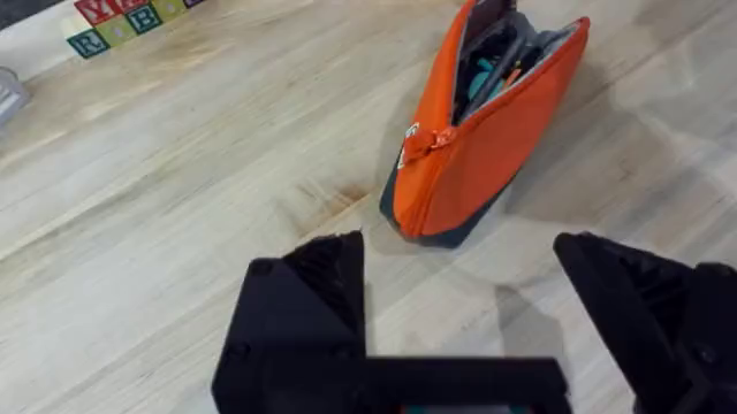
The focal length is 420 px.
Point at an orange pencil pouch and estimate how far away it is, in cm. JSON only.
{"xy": [469, 144], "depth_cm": 29.8}
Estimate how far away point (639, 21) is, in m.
0.438
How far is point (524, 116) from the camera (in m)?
0.321
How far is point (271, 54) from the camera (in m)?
0.439
